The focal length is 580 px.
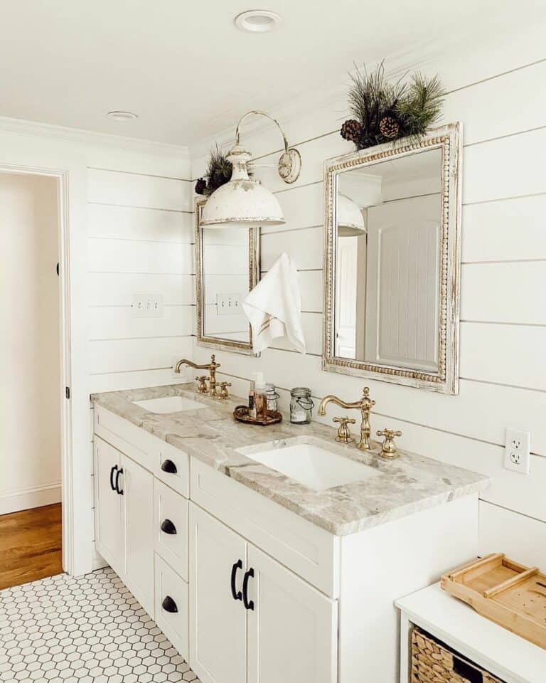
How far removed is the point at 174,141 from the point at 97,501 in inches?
74.0

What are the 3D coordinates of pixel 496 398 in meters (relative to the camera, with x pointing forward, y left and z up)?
(1.65, -0.64, -0.16)

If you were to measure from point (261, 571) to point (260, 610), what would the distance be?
119mm

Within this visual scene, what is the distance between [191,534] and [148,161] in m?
1.94

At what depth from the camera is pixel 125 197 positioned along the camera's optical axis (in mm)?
2980

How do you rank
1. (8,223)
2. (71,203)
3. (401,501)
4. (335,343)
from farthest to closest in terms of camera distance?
1. (8,223)
2. (71,203)
3. (335,343)
4. (401,501)

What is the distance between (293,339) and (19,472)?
2377 mm

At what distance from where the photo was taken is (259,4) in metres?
1.57

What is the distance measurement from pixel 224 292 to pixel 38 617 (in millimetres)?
1716

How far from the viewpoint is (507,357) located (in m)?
1.62

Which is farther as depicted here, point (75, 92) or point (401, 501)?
point (75, 92)

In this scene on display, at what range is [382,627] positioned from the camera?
1489mm

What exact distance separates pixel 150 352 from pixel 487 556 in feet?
6.53

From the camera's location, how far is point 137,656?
7.61ft

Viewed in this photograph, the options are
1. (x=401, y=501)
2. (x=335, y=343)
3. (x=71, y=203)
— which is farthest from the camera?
(x=71, y=203)

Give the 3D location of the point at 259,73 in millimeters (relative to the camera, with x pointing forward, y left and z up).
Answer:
(2051, 47, 949)

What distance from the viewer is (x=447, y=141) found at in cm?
173

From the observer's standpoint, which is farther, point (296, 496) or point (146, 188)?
point (146, 188)

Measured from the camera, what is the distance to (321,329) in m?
2.30

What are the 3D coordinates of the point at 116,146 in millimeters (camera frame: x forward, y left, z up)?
(2914, 789, 979)

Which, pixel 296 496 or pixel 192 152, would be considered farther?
pixel 192 152

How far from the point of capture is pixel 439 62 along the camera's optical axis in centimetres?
178

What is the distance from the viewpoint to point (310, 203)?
7.63 ft
